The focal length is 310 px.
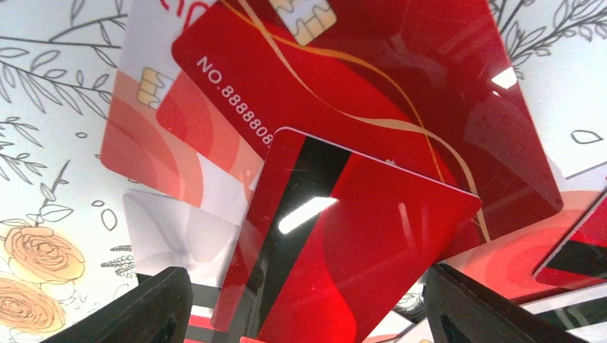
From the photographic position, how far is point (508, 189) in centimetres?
7.5

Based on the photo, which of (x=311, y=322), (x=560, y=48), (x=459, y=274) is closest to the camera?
(x=560, y=48)

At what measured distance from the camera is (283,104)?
6.9 centimetres

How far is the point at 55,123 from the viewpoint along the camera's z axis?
0.254 ft

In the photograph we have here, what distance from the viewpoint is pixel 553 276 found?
0.089 m

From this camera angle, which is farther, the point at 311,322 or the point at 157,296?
the point at 311,322

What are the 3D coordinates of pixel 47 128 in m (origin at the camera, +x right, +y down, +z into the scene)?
(-0.066, -0.012, 0.078)

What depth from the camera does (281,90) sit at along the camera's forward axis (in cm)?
6.7

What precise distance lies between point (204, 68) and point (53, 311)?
0.409 ft

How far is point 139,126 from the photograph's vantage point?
76 millimetres

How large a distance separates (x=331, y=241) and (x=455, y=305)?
0.119ft

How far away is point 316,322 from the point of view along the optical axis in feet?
0.354

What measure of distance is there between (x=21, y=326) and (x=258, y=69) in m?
0.155

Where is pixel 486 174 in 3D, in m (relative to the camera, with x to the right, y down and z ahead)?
(0.044, 0.000, 0.073)

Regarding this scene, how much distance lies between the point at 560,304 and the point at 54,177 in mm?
157

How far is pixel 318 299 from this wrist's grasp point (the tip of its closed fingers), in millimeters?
10

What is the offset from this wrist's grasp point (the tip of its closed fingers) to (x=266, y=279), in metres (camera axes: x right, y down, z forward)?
(-0.014, -0.001, 0.002)

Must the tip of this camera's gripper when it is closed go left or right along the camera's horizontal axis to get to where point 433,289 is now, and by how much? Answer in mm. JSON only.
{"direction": "right", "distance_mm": 38}

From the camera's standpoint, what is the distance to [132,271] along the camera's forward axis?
105mm

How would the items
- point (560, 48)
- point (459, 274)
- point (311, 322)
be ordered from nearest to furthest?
point (560, 48), point (459, 274), point (311, 322)

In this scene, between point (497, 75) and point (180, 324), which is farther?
point (180, 324)

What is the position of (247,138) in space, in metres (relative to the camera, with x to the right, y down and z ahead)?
(-0.014, -0.009, 0.074)

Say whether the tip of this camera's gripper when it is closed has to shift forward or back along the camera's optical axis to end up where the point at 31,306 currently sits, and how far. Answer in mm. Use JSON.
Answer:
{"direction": "forward", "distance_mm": 27}

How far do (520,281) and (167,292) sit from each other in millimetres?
102

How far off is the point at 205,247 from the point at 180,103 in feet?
0.152

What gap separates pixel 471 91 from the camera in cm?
6.4
